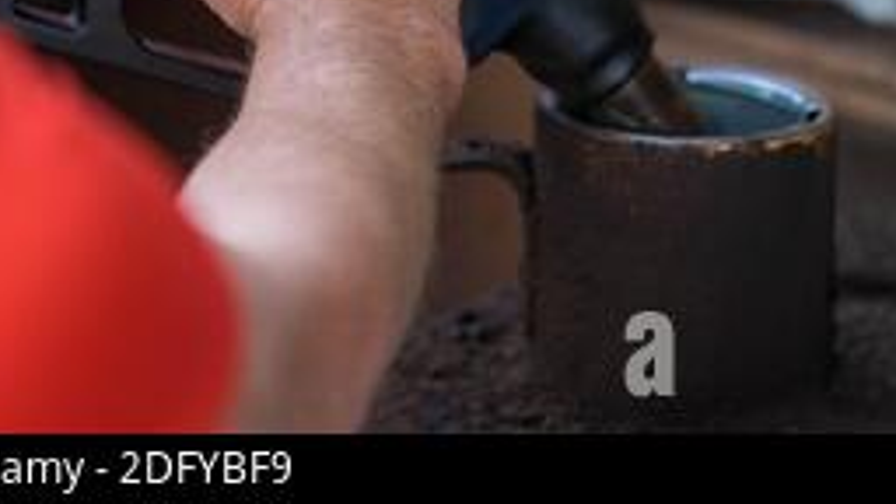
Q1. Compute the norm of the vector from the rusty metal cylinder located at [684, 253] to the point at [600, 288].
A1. 0.035 m

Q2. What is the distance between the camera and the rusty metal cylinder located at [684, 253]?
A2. 1.200 m

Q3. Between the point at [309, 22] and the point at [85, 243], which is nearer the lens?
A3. the point at [85, 243]

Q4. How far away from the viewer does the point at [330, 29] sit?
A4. 0.958 m

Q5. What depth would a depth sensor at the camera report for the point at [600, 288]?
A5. 1.223 m

